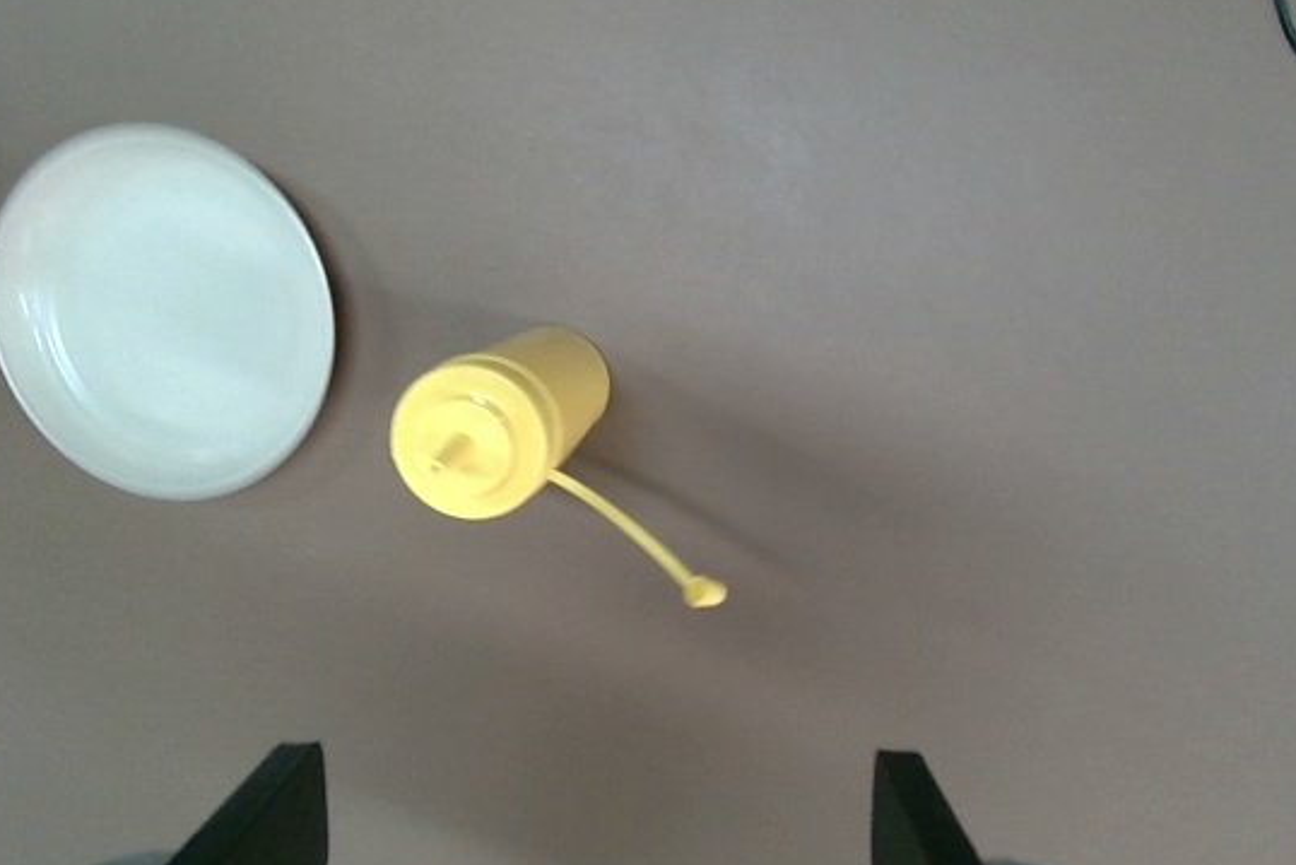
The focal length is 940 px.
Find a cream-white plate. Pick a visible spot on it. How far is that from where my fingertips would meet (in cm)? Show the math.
Where the fingertips would meet: at (607, 772), depth: about 16.4 cm
Cream-white plate: at (162, 319), depth: about 52.3 cm
Forward = object depth - fingertip depth = 52.3 - 16.4 = 35.9 cm
Right of the fingertips: about -27.5 cm
Down from the fingertips: about -12.4 cm
Straight-line distance = sqrt(forward^2 + right^2 + down^2) = sqrt(35.9^2 + (-27.5)^2 + (-12.4)^2) = 46.9 cm
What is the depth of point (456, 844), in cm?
57.7
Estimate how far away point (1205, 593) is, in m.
0.511
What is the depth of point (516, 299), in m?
0.510
